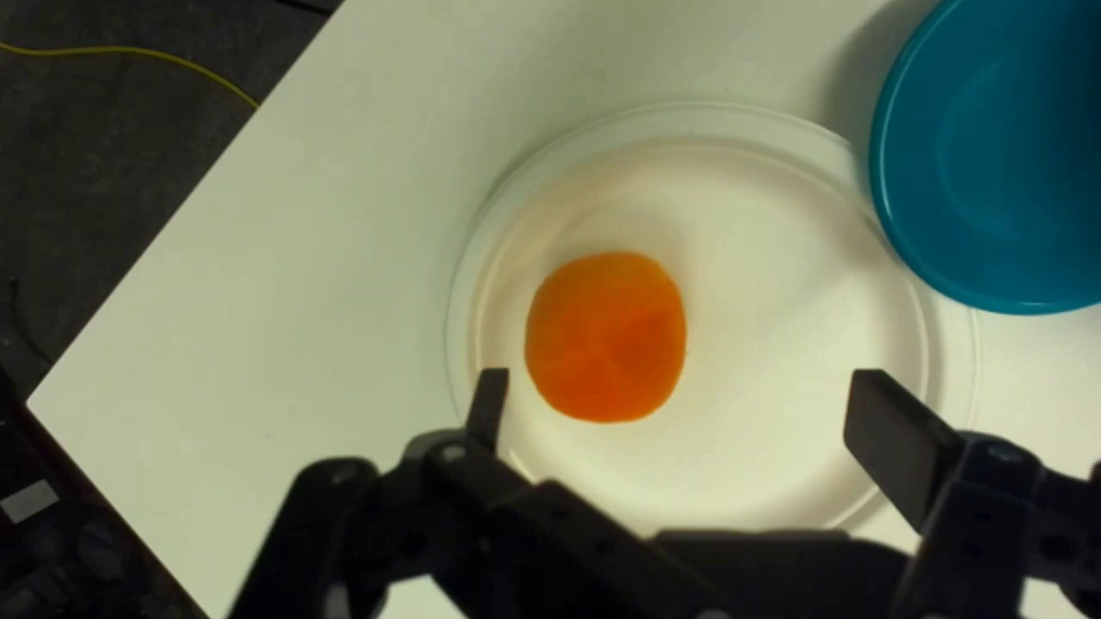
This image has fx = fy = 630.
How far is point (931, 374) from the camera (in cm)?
19.9
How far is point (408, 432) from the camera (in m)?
0.280
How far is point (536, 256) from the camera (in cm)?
23.3
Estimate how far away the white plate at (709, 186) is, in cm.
21.0
